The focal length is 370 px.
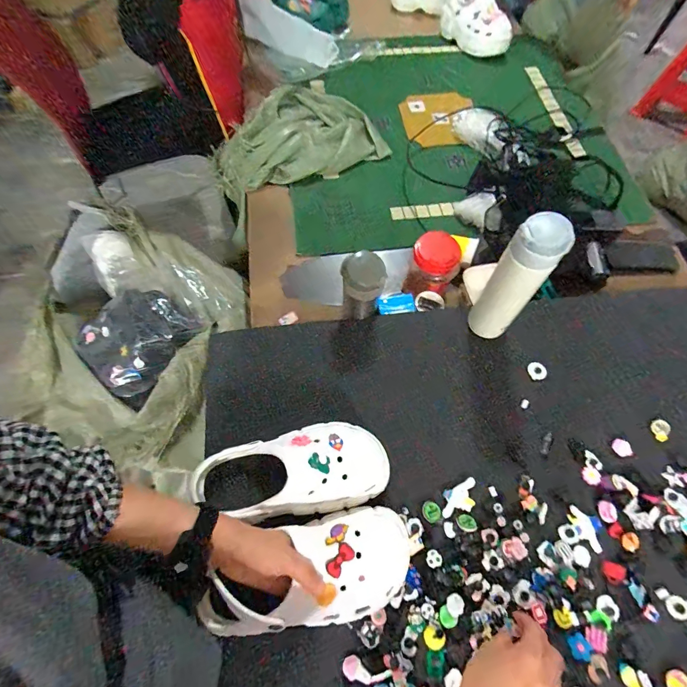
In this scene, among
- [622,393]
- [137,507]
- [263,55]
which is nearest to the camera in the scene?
[137,507]

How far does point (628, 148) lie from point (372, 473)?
2.650 meters

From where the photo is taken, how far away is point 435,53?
114.8 cm

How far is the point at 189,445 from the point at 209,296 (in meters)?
0.341

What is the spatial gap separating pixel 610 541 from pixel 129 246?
1090 mm

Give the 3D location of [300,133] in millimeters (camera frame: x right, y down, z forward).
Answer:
(-106, -516, 899)

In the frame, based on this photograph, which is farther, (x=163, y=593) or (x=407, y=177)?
(x=407, y=177)

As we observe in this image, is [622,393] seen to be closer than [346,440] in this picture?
No

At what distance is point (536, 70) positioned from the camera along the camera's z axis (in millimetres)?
1059

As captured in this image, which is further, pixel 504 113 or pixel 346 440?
pixel 504 113

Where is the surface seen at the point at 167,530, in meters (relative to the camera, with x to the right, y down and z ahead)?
(-0.176, 0.186, 0.365)

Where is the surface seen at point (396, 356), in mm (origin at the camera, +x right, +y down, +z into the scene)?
(92, 24, 641)

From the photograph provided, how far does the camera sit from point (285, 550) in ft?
1.287

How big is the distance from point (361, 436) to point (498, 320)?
29.0 cm

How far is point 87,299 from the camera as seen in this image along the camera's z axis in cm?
94.7

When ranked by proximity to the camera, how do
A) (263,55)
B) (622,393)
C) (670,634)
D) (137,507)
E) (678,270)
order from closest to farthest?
(137,507) < (670,634) < (622,393) < (678,270) < (263,55)

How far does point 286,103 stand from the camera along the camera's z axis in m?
0.927

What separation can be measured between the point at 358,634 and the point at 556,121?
1.225 m

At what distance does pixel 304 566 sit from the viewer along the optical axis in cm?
38.9

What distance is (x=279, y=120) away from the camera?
0.889 meters

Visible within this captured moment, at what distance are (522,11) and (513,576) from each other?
68.15 inches

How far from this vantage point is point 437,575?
472mm

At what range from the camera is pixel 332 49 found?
43.50 inches
